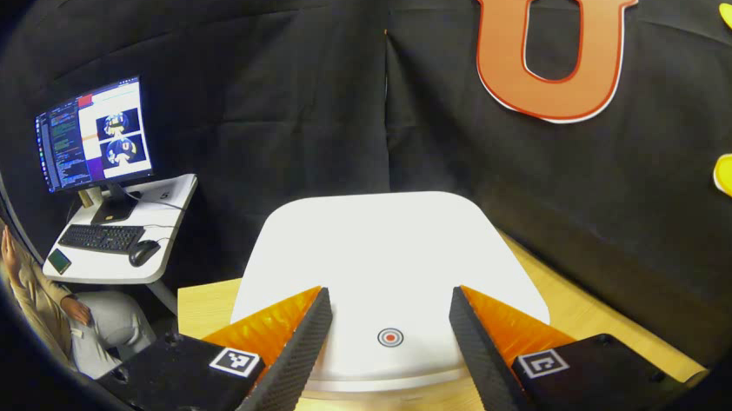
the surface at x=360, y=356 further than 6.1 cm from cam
yes

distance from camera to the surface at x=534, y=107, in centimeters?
around 34 cm

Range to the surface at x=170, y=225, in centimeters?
around 62 cm

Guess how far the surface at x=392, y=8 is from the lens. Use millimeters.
around 500 mm

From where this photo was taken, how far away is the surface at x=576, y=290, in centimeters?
around 40 cm

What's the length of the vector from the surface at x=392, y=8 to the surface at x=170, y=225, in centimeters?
around 85 cm

